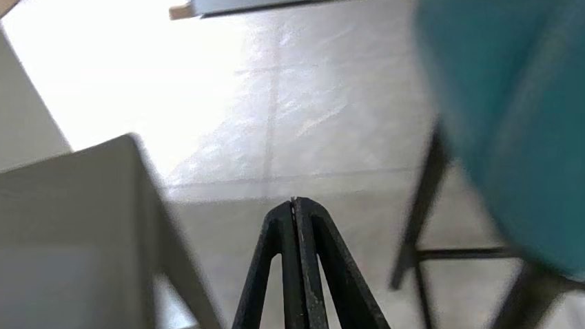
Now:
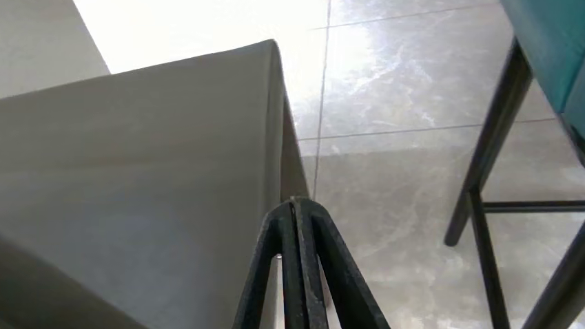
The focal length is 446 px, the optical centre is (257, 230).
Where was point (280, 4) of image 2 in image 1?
[230, 44]
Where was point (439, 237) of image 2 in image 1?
[385, 281]
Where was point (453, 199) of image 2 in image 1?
[397, 243]
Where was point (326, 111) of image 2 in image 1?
[274, 153]
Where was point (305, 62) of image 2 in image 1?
[254, 102]
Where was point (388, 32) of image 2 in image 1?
[334, 76]
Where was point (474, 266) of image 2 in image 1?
[416, 311]
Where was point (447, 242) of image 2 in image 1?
[392, 286]
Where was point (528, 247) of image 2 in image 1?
[468, 292]
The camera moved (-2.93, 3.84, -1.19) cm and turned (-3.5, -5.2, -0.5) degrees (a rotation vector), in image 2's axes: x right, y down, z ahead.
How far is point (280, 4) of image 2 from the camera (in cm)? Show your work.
Same point in image 1: (230, 44)
Lens distortion: small
Without the rotation = (230, 44) rotated by (3.5, 5.2, 0.5) degrees = (272, 11)
Shift in x = 272 - 280 = -8 px, too small to triangulate
Depth: about 178.7 cm
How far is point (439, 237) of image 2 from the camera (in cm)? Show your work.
Same point in image 1: (385, 281)
Lens distortion: small
Without the rotation = (385, 281) rotated by (3.5, 5.2, 0.5) degrees = (429, 256)
Shift in y = 256 - 237 = 19 px
Pixels from centre = 256 - 230 = 26 px
Depth = (focal length * move down - pixels from centre * move ahead) / shift = (446 * 3.84 - 26 * (-1.19)) / 19 = (1712.64 - (-30.94)) / 19 = 1743.58 / 19 = 91.8 cm
